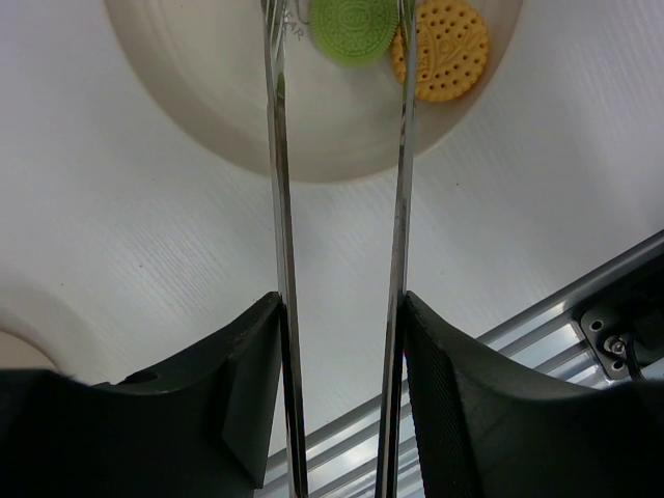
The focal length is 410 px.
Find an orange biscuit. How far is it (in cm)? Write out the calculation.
Location: (452, 38)
Edges: (417, 50), (488, 50)
Apparent span = 488 - 417 = 71 px
Real span ≈ 3.3 cm
Depth = focal length × real span / apparent span = 410 × 3.3 / 71 = 19.1 cm
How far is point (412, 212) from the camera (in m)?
0.25
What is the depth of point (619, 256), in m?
0.27
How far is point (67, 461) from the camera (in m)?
0.04
